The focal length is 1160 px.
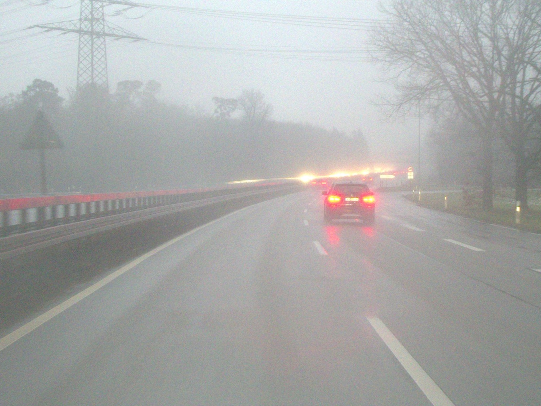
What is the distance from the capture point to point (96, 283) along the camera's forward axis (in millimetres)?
17442

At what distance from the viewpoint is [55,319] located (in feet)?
42.0

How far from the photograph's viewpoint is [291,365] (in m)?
9.85

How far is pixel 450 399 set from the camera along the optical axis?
27.5 ft

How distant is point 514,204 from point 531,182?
113cm

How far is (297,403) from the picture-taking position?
8.35 meters

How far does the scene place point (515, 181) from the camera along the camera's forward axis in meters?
47.6

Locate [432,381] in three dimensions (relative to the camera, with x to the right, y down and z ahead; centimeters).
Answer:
(128, 140, 920)

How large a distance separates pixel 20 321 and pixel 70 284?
4.57 metres

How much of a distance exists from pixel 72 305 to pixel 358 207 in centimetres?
2918

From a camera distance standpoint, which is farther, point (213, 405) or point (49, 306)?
point (49, 306)

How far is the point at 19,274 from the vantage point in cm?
1780

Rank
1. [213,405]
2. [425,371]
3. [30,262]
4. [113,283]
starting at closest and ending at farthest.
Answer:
[213,405] → [425,371] → [113,283] → [30,262]

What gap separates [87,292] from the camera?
15604mm

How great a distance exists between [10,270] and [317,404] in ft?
35.2

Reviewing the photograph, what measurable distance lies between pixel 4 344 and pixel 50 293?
456 cm

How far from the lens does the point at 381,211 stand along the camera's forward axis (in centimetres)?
4270

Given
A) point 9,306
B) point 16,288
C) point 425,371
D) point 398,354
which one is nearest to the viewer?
point 425,371

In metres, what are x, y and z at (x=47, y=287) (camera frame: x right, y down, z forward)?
(-3.17, 1.19, 16.41)

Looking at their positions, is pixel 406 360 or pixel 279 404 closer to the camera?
pixel 279 404

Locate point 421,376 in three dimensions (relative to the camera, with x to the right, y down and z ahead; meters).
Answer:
(1.23, 1.40, 9.42)

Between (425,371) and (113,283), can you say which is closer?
(425,371)

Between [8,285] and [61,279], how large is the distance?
1530mm
